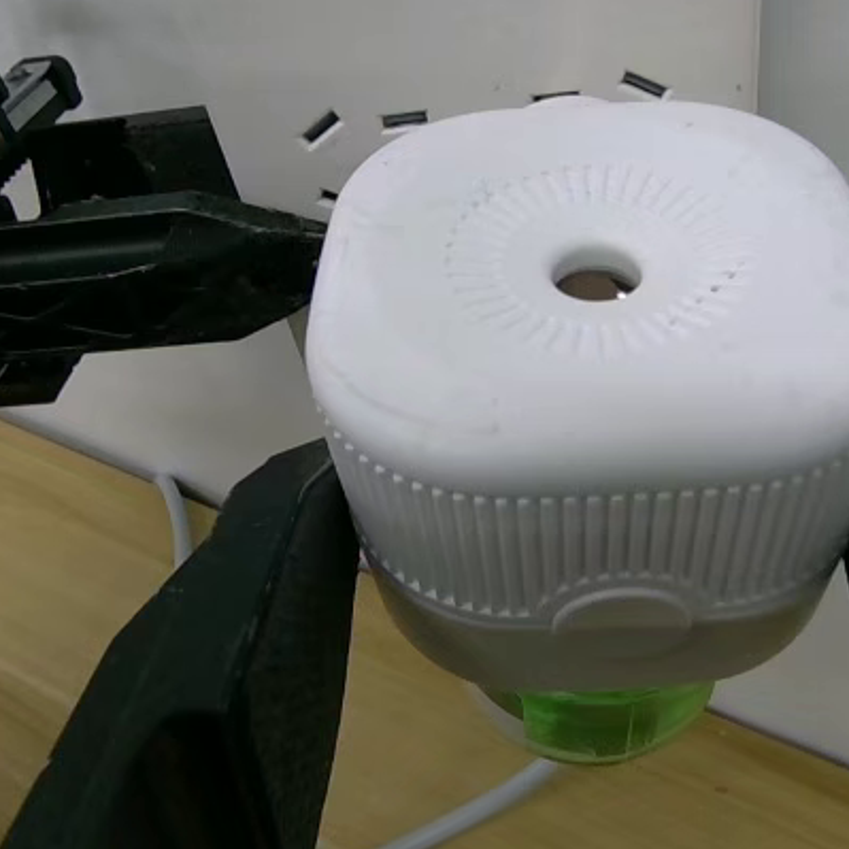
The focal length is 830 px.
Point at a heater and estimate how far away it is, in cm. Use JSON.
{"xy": [596, 367], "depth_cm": 7.0}
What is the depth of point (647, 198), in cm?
8.9
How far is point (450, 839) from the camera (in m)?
0.271
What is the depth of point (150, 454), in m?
0.406
